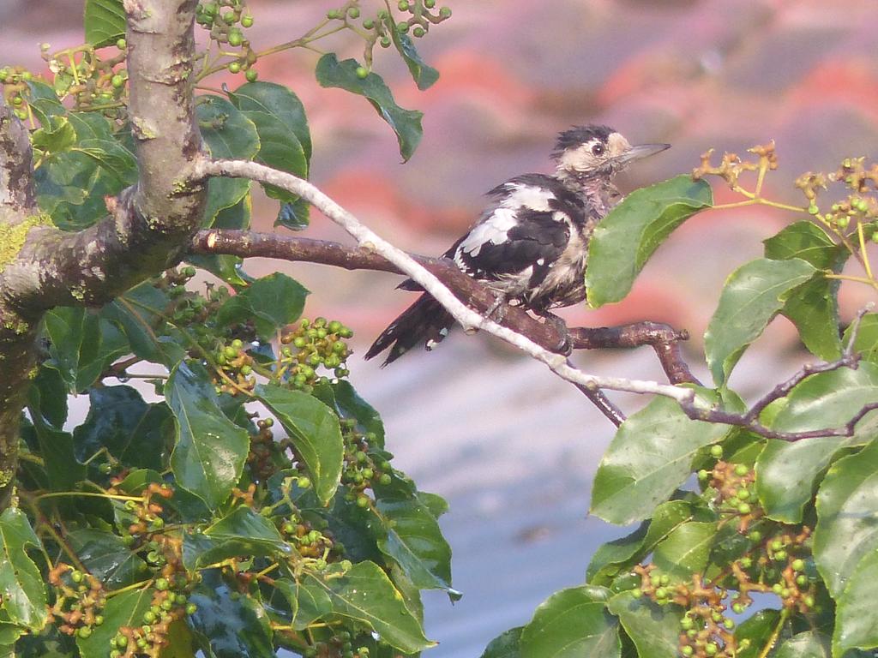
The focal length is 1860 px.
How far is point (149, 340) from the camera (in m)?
0.735
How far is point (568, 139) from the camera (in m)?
1.135
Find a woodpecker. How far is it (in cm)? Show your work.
Location: (528, 236)
Edge pixels: (384, 365), (668, 144)
Span in the image = √((668 - 384)² + (365 - 144)²) = 360 px
Real span ≈ 20.0 cm
Distance from the camera = focal length × real span / span in the image = 1860 × 20.0 / 360 = 103.3 cm
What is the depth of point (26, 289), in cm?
66.4
